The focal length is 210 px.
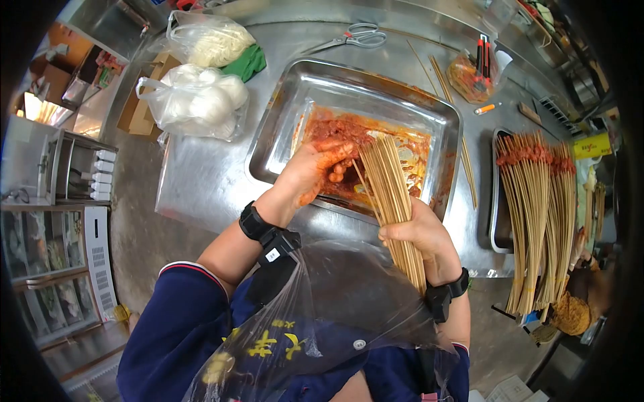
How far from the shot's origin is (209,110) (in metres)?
0.306

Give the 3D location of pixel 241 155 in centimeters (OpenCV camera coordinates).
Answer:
(-16.0, -9.4, 42.6)

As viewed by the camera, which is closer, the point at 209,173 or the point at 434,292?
the point at 434,292

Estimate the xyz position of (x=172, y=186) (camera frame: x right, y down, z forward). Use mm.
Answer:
(-359, -31, 433)

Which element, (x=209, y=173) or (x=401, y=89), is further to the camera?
(x=209, y=173)

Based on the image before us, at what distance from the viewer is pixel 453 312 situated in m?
0.228

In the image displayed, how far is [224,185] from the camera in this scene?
0.416 m

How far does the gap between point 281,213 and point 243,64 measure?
1.297 feet

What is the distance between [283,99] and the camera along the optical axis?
0.388 meters

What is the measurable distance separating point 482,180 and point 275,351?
509 mm

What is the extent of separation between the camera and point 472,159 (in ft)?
1.205

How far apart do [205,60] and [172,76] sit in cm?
11.6

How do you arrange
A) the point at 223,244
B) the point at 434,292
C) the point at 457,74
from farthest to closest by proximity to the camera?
the point at 457,74, the point at 223,244, the point at 434,292

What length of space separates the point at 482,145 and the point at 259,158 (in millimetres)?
513

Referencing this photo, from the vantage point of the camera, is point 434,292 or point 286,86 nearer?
point 434,292

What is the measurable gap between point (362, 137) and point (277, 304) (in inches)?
12.21

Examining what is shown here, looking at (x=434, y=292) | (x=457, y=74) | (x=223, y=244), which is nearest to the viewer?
(x=434, y=292)

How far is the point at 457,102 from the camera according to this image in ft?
1.244

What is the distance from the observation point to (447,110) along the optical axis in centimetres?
35.6

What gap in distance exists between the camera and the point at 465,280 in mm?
230

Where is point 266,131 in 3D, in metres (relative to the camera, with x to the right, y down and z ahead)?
(-0.095, -0.131, 0.380)

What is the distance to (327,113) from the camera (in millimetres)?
400

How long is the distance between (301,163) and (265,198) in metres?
0.066
